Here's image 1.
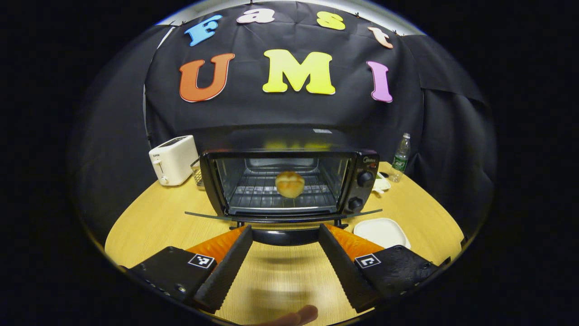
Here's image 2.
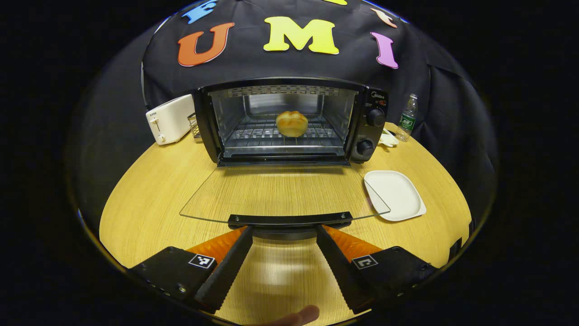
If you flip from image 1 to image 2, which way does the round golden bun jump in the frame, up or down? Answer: Up.
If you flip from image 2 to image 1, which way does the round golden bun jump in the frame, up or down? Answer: Down.
